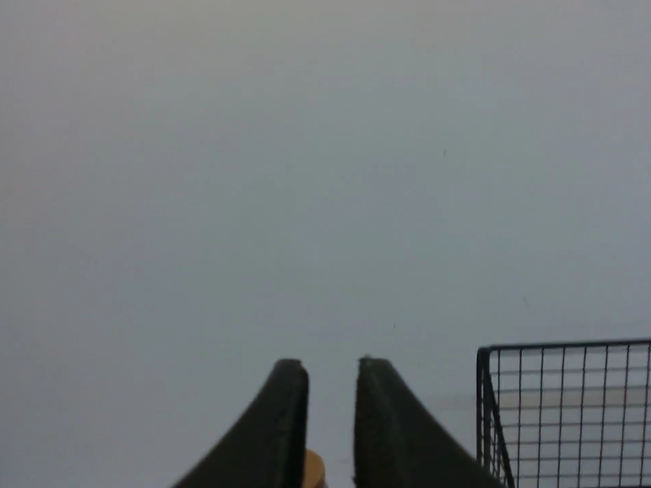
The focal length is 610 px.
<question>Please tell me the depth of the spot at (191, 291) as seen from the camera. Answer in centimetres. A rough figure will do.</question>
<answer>Somewhere near 52 cm.</answer>
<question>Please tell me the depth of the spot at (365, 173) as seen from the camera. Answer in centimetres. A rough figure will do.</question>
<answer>Somewhere near 48 cm.</answer>
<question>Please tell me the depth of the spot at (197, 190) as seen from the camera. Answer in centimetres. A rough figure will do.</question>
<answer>Somewhere near 49 cm.</answer>
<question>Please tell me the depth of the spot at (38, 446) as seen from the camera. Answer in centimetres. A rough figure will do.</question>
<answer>Somewhere near 56 cm.</answer>
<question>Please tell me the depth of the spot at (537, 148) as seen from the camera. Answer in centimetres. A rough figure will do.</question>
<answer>Somewhere near 46 cm.</answer>
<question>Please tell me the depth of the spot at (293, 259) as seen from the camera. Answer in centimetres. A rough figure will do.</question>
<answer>Somewhere near 51 cm.</answer>
